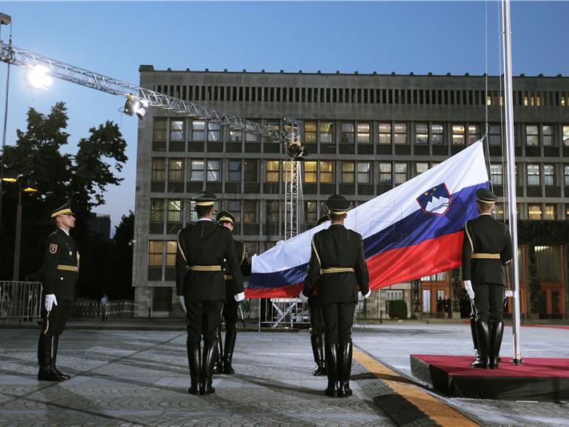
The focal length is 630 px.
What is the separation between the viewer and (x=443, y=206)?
9.81 meters

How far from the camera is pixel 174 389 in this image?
7.11 m

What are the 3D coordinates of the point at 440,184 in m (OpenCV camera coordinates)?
(2.44, -0.45, 9.87)

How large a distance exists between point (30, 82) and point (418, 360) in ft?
84.3

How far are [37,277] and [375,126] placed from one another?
41.6 m

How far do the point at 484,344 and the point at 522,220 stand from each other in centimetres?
4237

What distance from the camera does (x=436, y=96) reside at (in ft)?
160

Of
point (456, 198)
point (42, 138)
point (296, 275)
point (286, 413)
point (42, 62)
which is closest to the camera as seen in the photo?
point (286, 413)

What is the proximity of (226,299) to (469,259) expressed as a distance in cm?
343

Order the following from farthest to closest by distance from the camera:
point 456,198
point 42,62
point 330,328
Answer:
point 42,62 → point 456,198 → point 330,328

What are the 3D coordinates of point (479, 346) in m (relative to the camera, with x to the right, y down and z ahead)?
(2.21, 1.50, 7.16)

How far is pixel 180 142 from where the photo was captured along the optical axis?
1876 inches

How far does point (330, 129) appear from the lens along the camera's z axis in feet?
158

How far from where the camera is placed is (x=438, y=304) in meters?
45.7

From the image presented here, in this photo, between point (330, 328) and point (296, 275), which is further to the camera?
point (296, 275)

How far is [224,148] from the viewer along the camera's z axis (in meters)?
47.6

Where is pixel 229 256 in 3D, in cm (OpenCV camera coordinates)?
(-64, 50, 732)

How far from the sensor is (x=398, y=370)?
9.24 meters

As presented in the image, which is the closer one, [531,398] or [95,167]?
[531,398]

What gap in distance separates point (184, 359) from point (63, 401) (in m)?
4.67

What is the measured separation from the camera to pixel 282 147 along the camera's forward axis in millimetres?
47286

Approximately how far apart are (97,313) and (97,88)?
1457 centimetres

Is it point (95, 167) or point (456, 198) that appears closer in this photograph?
point (456, 198)
